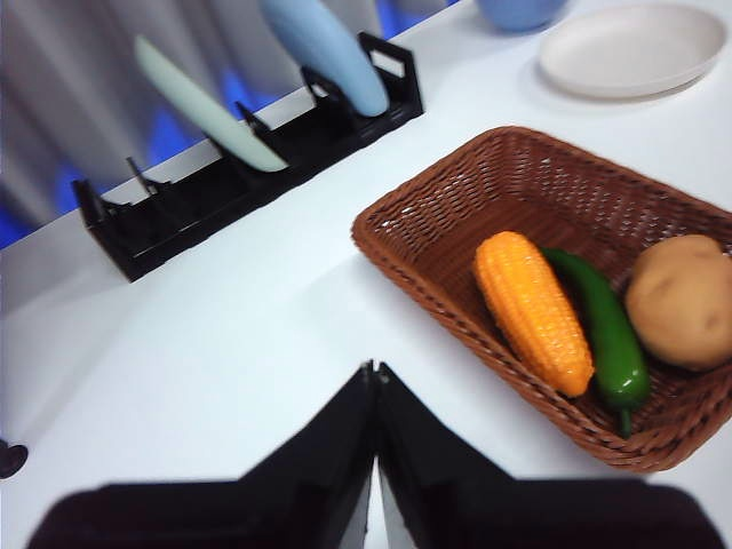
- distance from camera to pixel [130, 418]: 45.0 centimetres.
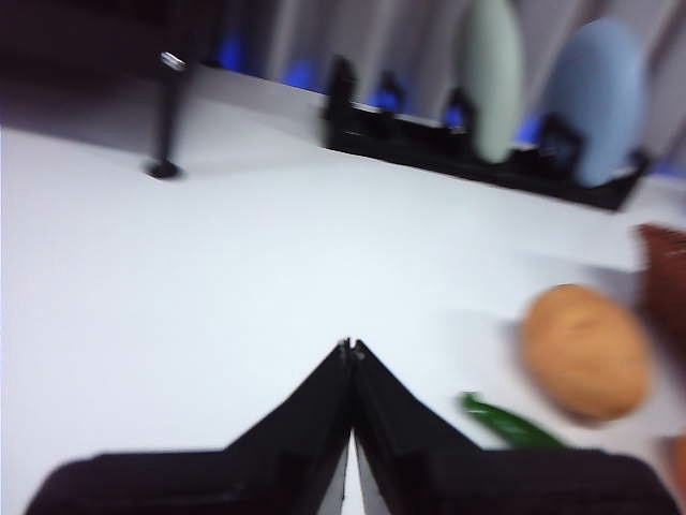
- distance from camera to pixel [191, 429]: 22.7 centimetres.
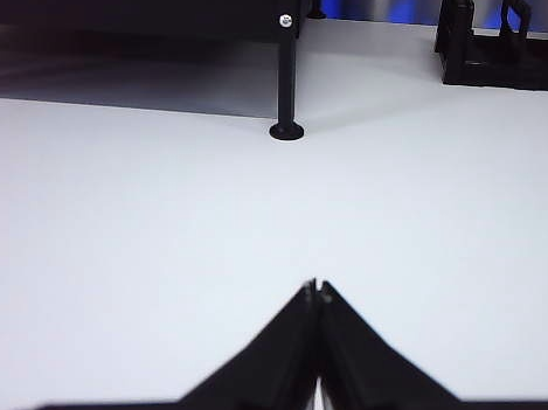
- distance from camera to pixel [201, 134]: 44.3 centimetres.
